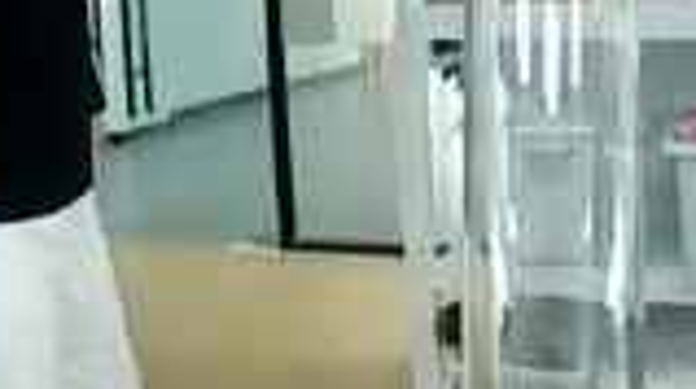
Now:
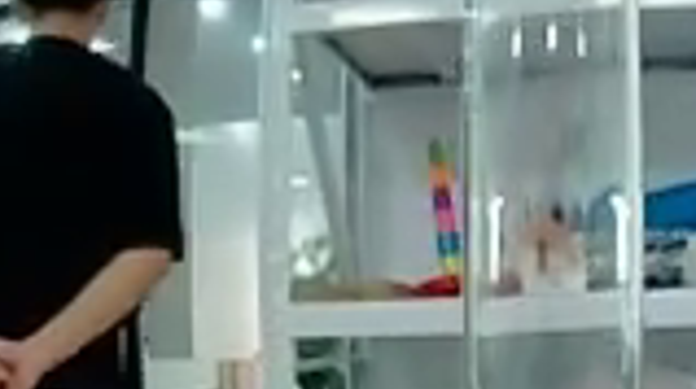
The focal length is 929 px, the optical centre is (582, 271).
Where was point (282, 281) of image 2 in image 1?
out of view
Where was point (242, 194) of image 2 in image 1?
out of view
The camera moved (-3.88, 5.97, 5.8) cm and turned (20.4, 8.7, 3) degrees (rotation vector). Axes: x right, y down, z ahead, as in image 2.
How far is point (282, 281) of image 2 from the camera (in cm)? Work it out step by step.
Same point in image 1: out of view, so can't triangulate
Estimated depth ≈ 134.5 cm
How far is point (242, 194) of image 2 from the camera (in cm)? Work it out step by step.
Same point in image 1: out of view, so can't triangulate
Estimated depth ≈ 320.6 cm
